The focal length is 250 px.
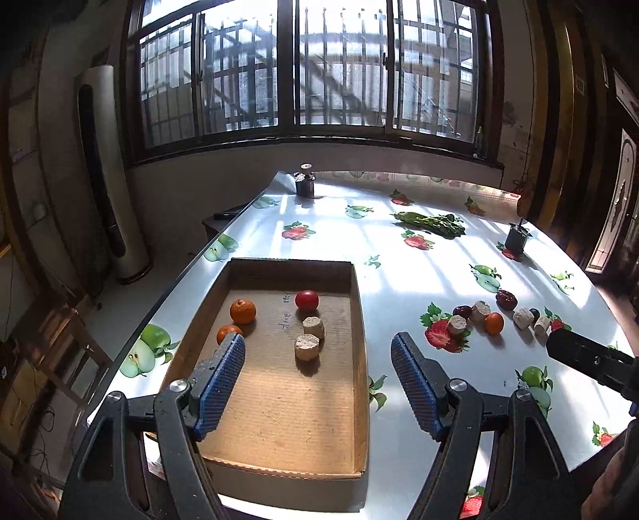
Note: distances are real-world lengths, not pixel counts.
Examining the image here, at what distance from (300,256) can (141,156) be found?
1949mm

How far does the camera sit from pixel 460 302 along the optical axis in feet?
1.145

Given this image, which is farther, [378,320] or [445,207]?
[445,207]

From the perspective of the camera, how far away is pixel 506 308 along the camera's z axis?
0.324 metres

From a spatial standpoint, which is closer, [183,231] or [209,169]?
[209,169]

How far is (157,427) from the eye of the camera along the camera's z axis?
0.051m

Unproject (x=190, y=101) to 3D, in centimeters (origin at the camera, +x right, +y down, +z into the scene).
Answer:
(-90.8, -118.7, 126.4)

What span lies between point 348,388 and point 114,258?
2.011 m

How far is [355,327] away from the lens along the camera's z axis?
30.2 centimetres

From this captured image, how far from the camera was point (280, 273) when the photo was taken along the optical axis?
390 millimetres

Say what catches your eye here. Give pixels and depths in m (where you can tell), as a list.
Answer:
- red tomato [306,300]: 0.328 m
- cardboard tray [360,320]: 0.289 m
- wooden chair [60,352]

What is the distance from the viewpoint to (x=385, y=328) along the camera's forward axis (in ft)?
1.042

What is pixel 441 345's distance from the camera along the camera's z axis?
28.7 centimetres

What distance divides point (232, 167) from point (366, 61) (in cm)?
106.5

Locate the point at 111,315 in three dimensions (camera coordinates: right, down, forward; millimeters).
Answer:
(-1461, 324, 1255)

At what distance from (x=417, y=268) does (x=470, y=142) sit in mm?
1385

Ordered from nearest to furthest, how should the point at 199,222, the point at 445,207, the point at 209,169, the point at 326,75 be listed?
the point at 445,207 < the point at 326,75 < the point at 209,169 < the point at 199,222

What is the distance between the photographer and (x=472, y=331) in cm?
30.0
